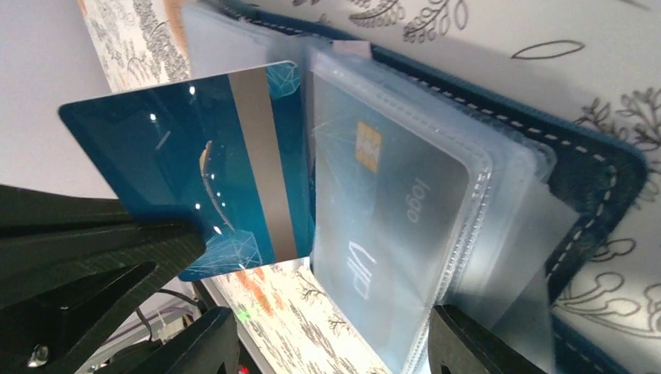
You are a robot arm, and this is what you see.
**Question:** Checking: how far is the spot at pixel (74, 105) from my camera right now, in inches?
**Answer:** 3.1

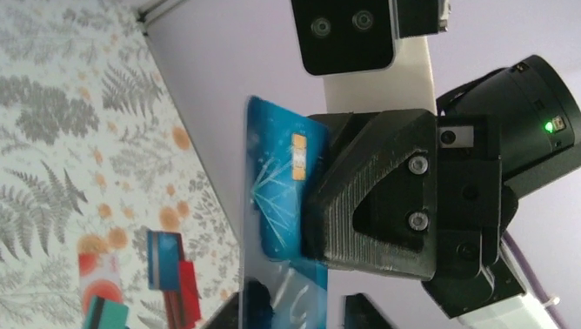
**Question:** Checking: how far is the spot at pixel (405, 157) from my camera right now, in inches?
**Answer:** 5.0

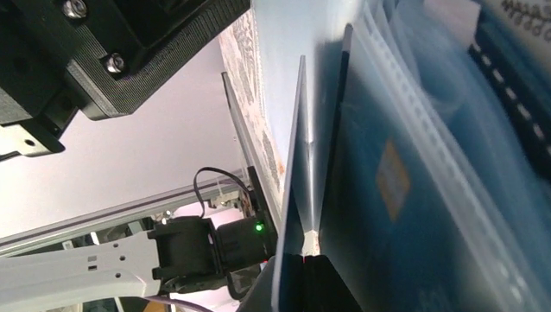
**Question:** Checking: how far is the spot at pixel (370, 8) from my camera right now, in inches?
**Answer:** 2.4

